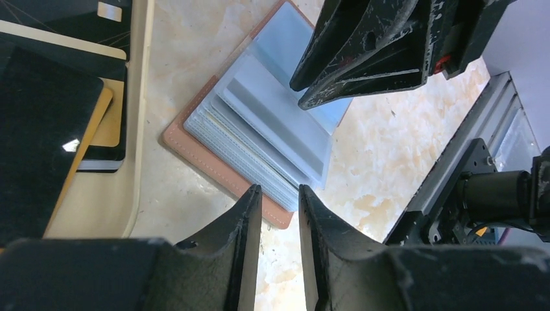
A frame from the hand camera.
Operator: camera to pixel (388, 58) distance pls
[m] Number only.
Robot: 0.158
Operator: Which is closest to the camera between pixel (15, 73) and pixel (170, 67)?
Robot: pixel (15, 73)
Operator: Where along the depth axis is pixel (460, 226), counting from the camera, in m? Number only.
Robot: 0.314
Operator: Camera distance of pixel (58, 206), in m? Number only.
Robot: 0.129
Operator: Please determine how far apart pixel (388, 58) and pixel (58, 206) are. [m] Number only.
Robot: 0.185
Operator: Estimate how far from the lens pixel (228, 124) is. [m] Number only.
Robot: 0.167
